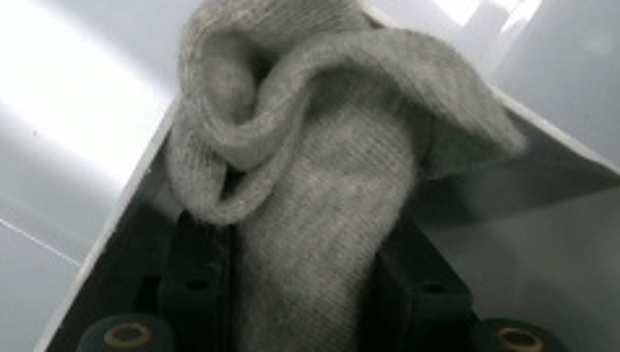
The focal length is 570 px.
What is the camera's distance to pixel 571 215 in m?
0.092

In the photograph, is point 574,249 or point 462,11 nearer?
point 574,249

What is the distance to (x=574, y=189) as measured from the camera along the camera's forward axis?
95mm

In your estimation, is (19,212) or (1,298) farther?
(19,212)

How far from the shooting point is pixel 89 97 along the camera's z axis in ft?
0.412

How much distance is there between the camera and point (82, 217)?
0.128 metres

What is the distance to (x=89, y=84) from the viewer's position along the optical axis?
125mm

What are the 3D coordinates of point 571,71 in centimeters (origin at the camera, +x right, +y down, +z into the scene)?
(4.9, -1.9, 11.5)

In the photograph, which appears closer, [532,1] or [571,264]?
[571,264]

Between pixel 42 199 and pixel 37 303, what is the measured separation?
28 mm

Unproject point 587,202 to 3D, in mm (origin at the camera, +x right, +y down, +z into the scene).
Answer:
(42, 4, 91)

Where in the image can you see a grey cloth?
(319,241)

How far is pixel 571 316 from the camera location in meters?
0.072

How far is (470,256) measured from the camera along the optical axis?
109 millimetres

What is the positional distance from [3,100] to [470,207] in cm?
10.3

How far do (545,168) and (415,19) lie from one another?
4.8cm

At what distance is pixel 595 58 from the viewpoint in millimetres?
111
